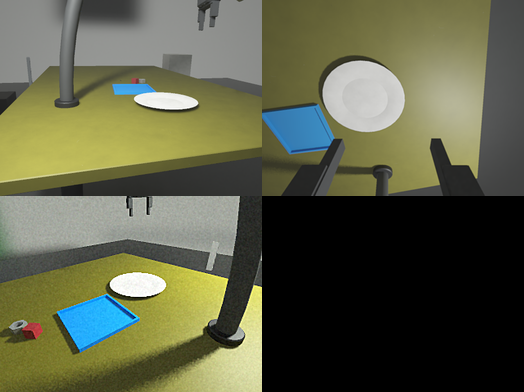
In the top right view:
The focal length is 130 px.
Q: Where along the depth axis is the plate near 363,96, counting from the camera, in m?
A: 0.42
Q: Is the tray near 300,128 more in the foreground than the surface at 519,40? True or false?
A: True.
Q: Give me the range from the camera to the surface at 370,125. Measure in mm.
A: 462
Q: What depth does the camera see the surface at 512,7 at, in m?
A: 0.96
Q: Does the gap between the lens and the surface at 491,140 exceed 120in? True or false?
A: False.
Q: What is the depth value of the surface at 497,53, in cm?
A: 112
